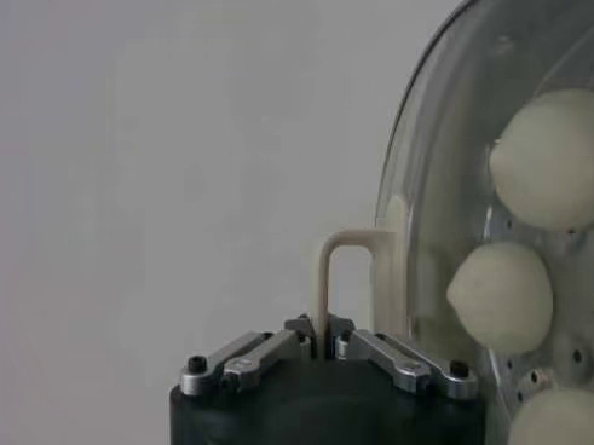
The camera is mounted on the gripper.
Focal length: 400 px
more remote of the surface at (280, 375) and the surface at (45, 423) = The surface at (45, 423).
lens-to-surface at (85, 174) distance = 48.9 centimeters.
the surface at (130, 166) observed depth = 49.1 centimeters.
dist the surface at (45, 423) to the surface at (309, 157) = 46.6 centimeters.
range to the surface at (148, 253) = 49.3 centimeters.
